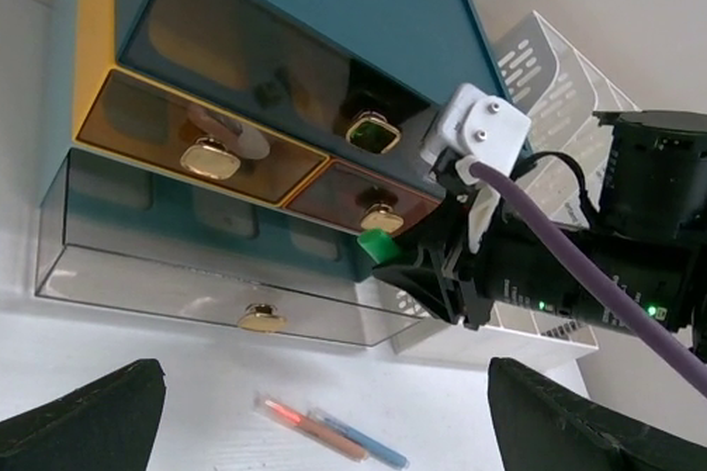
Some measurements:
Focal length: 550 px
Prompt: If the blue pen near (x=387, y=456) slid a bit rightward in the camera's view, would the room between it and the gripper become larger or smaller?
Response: larger

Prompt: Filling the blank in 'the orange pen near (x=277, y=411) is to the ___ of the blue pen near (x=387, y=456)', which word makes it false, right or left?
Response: right

